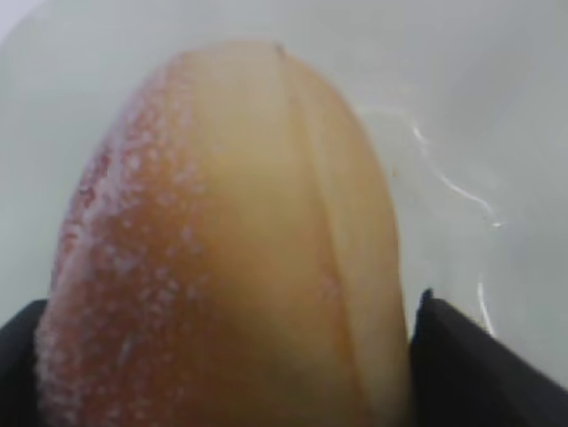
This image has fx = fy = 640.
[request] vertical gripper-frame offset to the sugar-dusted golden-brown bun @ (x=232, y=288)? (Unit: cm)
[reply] up 2.7 centimetres
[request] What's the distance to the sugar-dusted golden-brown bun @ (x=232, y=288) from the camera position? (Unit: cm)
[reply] 8.8 centimetres
